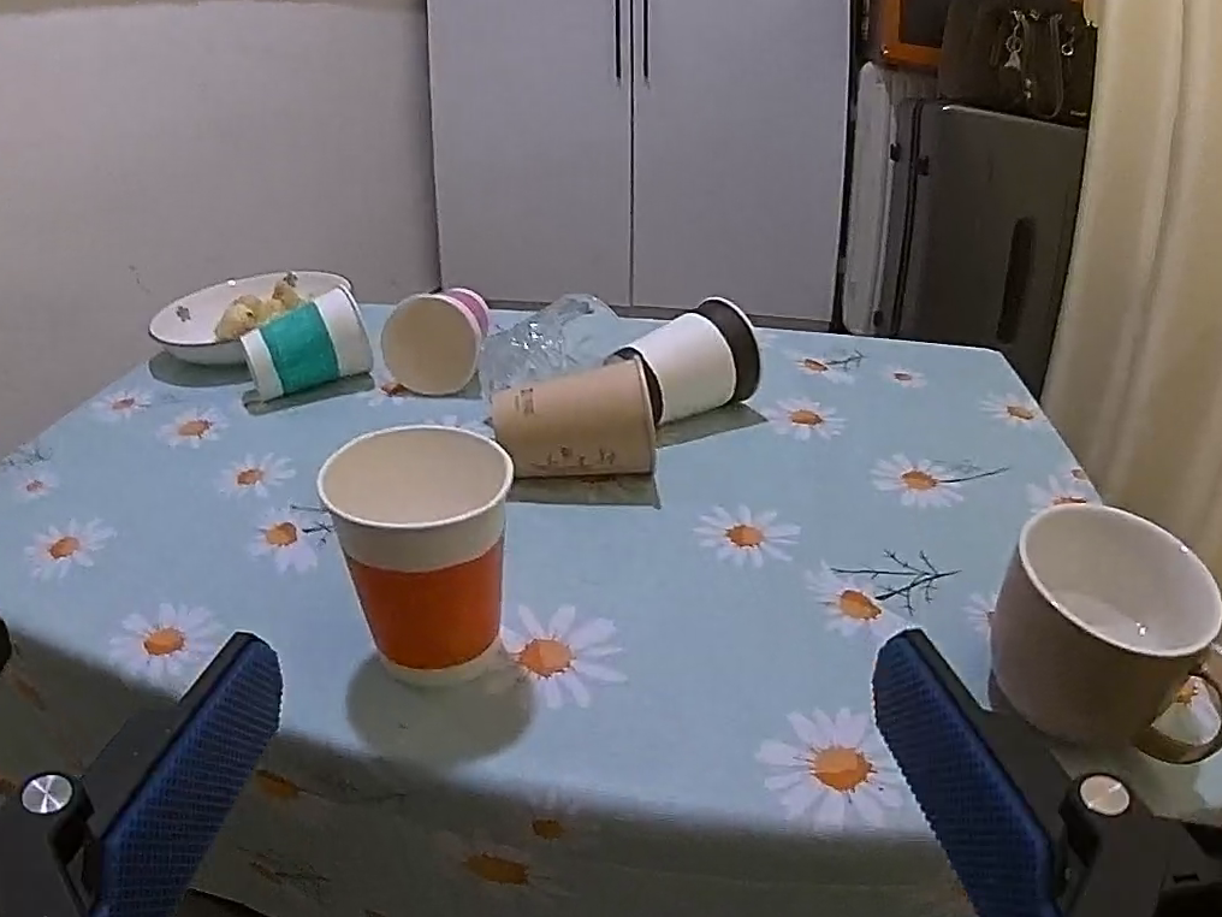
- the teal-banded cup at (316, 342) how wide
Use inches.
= 2.4
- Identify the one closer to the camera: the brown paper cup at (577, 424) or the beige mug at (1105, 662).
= beige mug
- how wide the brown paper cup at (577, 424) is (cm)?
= 5.8
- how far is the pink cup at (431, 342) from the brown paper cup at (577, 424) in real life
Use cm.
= 17.5
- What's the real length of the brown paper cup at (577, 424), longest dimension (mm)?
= 87
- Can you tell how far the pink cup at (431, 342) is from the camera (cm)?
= 53.0
